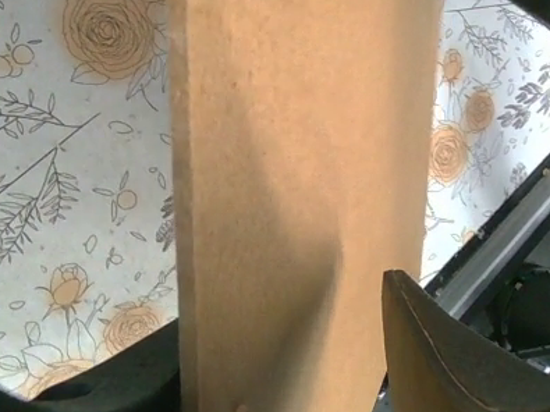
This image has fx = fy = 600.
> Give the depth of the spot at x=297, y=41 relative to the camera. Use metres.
0.099 m
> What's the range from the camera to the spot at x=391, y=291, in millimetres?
127 mm
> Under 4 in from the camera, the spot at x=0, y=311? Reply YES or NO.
NO
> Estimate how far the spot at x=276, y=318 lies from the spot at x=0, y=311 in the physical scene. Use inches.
8.0 in
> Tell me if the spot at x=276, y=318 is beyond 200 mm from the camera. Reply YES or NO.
NO
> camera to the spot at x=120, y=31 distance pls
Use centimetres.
27.5 cm
